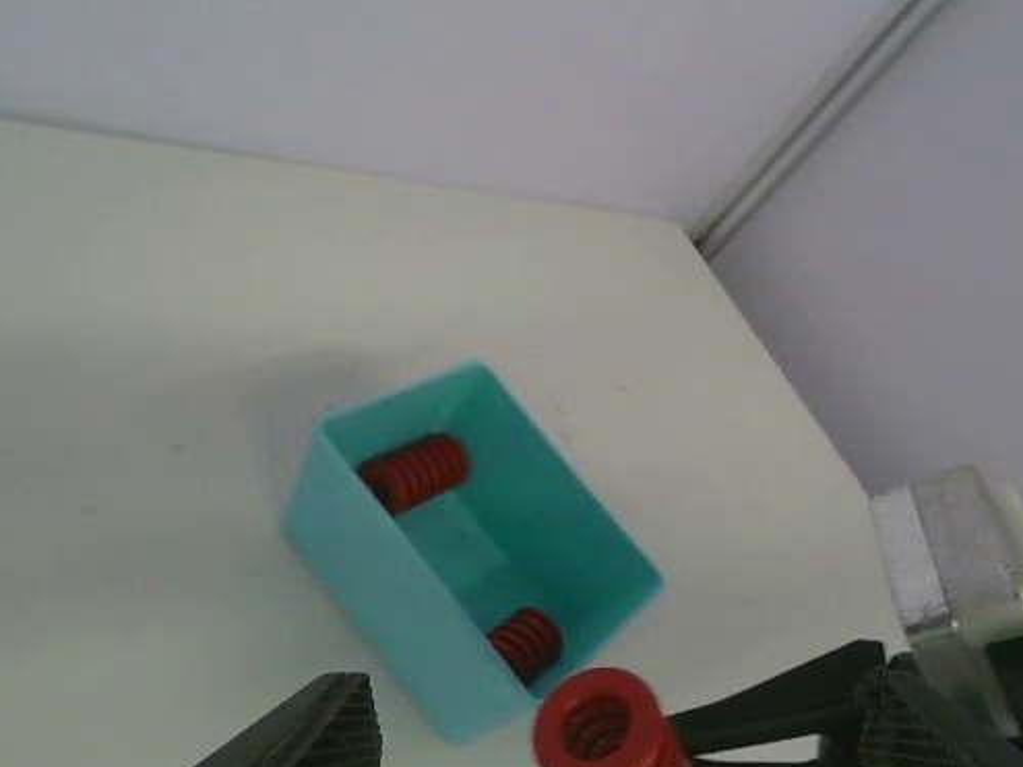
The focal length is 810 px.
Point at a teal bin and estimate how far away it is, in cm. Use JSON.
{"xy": [428, 577], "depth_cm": 30.4}
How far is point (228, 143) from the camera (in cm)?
47.4
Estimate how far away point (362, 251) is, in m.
0.503
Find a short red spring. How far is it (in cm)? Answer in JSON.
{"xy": [530, 639], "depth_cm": 36.7}
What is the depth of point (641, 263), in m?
0.714
